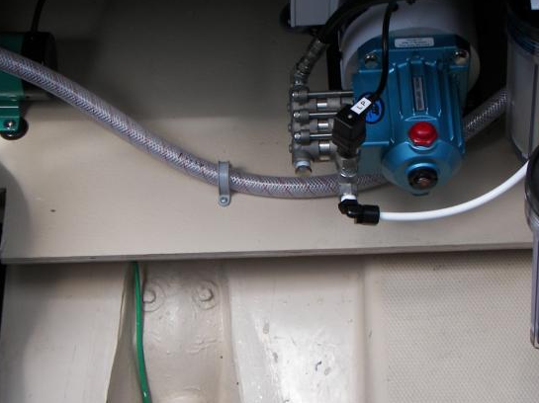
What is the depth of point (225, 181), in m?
1.99
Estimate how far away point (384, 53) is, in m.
1.85
